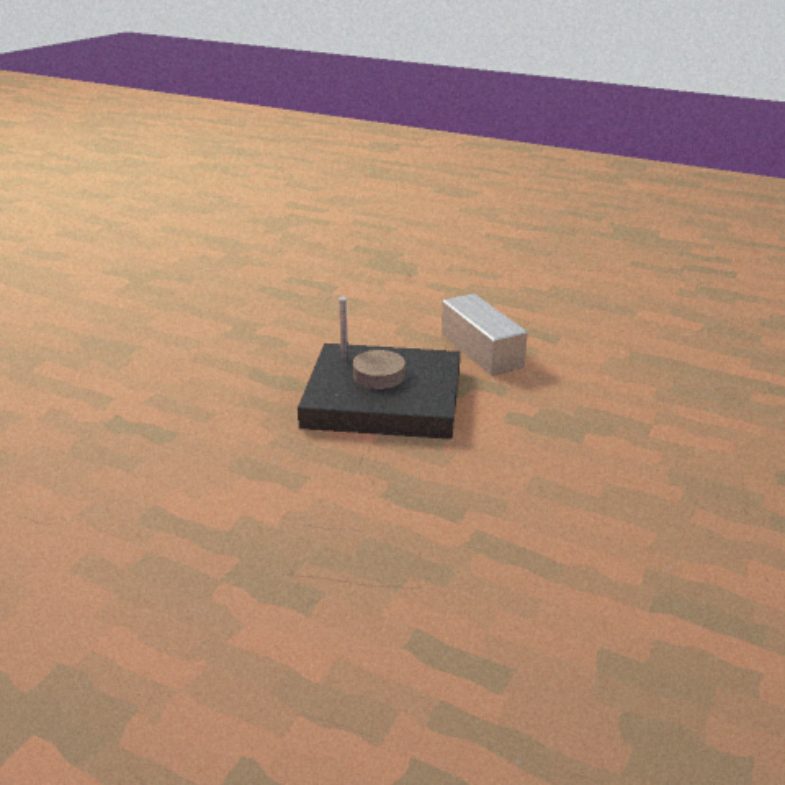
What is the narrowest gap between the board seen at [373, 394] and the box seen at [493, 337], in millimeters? ~12 mm
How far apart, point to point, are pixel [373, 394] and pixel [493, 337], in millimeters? ~76 mm
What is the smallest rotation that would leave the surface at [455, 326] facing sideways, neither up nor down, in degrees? ~0 deg
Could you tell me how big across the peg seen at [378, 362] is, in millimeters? ~27 mm
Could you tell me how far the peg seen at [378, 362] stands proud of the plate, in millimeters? ~8 mm
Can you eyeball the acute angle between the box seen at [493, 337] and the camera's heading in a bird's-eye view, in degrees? ~27 deg
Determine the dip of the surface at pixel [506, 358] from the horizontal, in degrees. ~90 deg
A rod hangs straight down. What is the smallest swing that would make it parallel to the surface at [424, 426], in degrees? ~0 deg
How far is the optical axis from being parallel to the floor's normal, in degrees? ~58 deg
